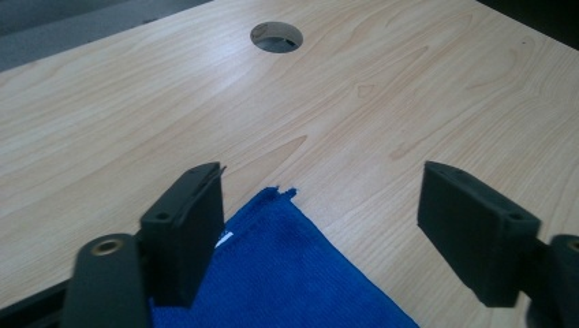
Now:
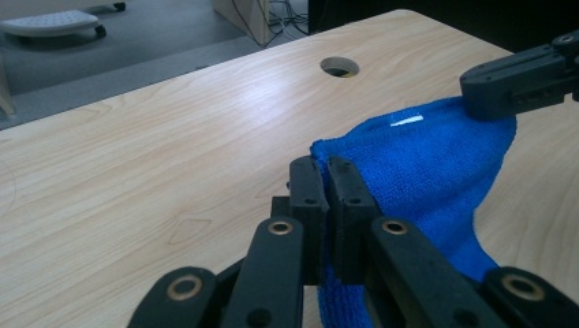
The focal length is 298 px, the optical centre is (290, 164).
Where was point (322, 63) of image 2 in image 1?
[255, 32]
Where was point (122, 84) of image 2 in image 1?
[54, 42]
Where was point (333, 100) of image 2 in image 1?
[263, 89]
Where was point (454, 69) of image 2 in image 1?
[424, 36]
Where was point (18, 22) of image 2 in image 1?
out of view
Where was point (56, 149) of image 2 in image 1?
out of view
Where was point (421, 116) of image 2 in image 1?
moved
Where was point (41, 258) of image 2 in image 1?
out of view
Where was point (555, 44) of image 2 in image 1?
moved
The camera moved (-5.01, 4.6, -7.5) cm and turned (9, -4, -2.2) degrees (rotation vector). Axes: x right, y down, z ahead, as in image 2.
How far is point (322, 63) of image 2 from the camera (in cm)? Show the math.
Same point in image 1: (255, 32)
Lens distortion: small
Without the rotation = (255, 32) rotated by (-9, 4, 2.2) degrees = (281, 85)
Shift in x = 281 - 322 = -41 px
Pixels from centre = 281 - 290 = -9 px
Depth = (focal length × move right - pixels from centre × move ahead) / shift = (298 × (-5.01) - (-9) × (-7.5)) / (-41) = (-1492.98 - 67.5) / (-41) = -1560.48 / (-41) = 38.1 cm
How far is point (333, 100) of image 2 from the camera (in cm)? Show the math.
Same point in image 1: (263, 89)
Lens distortion: small
Without the rotation = (263, 89) rotated by (-9, 4, 2.2) degrees = (286, 137)
Shift in x = 286 - 333 = -47 px
Pixels from centre = 286 - 290 = -4 px
Depth = (focal length × move right - pixels from centre × move ahead) / shift = (298 × (-5.01) - (-4) × (-7.5)) / (-47) = (-1492.98 - 30) / (-47) = -1522.98 / (-47) = 32.4 cm
